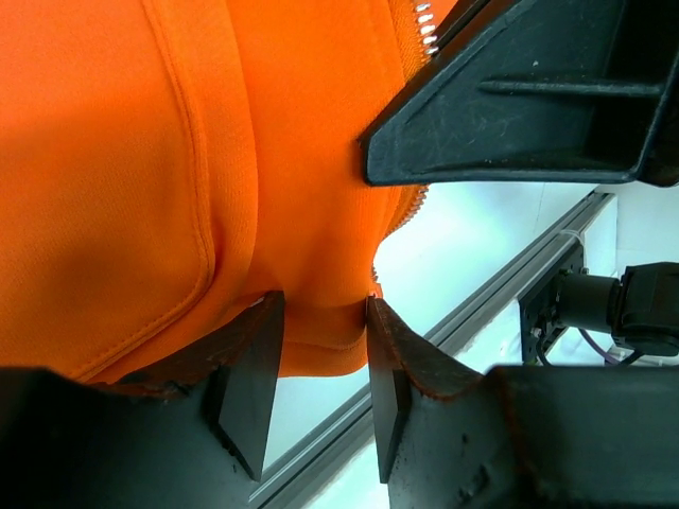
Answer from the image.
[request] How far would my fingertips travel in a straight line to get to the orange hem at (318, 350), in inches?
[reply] 0.7in.
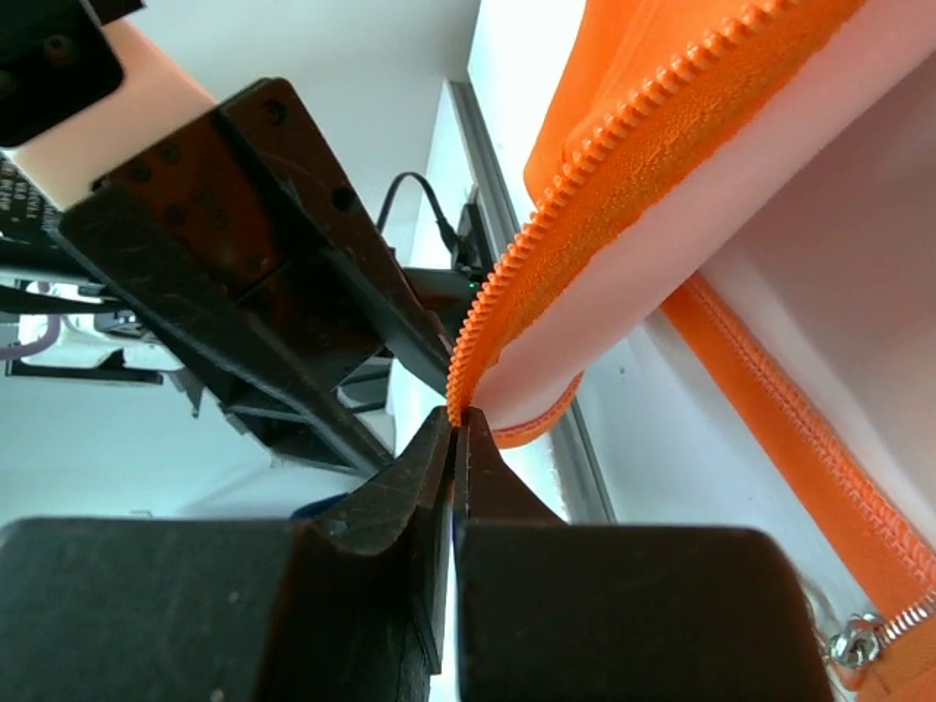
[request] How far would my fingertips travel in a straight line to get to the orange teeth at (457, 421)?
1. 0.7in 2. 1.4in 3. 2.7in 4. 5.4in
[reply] 1
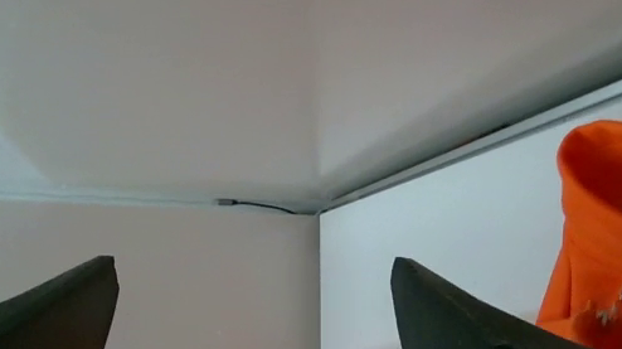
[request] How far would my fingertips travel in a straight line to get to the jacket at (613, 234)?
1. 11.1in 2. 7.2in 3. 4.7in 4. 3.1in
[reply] 1
